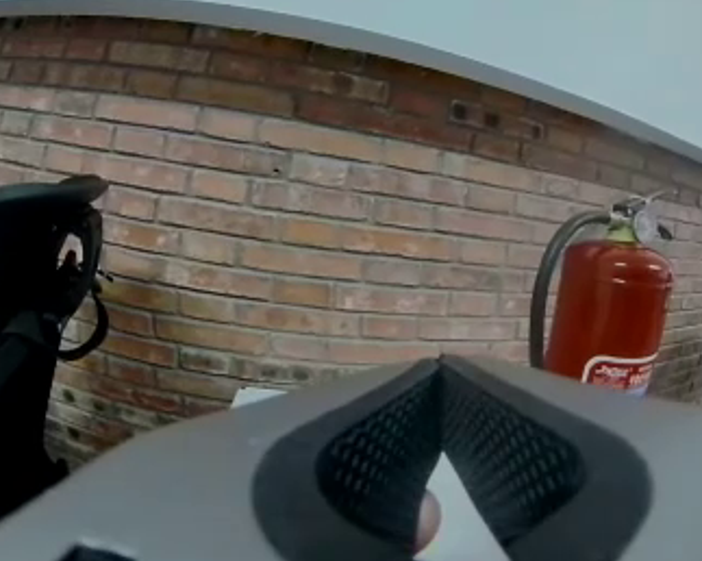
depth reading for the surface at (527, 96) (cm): 52.2
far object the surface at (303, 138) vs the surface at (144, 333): surface at (144, 333)
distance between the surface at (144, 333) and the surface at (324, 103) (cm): 59.9
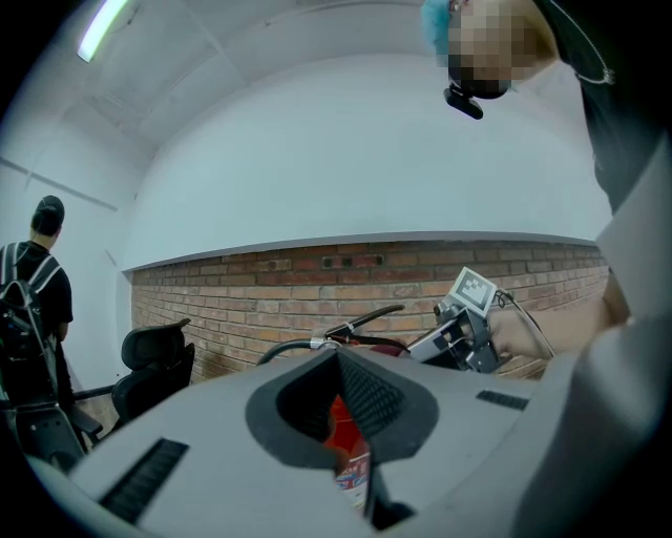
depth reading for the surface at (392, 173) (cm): 45.5
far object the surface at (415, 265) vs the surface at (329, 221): surface at (415, 265)
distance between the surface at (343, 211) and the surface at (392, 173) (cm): 20.9
